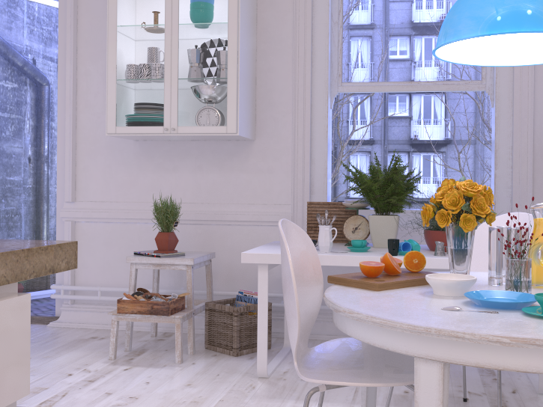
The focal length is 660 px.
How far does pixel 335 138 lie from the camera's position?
294 inches

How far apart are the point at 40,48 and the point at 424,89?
315 cm

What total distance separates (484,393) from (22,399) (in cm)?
205

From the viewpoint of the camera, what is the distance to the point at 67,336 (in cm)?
421

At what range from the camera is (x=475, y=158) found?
7.13m

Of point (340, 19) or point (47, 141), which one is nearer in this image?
point (340, 19)

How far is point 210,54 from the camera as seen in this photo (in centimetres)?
387

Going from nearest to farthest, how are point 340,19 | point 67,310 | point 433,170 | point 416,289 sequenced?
point 416,289, point 340,19, point 67,310, point 433,170

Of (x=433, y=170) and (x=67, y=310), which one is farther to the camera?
(x=433, y=170)

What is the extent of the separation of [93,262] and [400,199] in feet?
7.06

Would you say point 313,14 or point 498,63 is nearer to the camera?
point 498,63

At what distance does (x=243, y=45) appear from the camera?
12.8 ft

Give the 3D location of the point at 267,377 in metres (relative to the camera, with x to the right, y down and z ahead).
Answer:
(-0.02, 0.85, 3.27)

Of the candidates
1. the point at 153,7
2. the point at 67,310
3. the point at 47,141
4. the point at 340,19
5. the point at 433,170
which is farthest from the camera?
the point at 433,170

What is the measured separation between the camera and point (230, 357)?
367cm

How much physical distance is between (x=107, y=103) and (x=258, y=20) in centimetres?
108

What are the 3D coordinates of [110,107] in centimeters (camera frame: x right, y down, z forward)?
(-96, -58, 402)

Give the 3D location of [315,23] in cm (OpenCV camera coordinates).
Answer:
(28, -114, 417)

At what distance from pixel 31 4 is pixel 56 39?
0.33 metres

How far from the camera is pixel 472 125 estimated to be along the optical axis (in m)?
7.13

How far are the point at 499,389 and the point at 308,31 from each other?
8.58 ft

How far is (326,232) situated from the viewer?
10.7 feet

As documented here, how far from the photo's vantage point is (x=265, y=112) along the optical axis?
4214mm
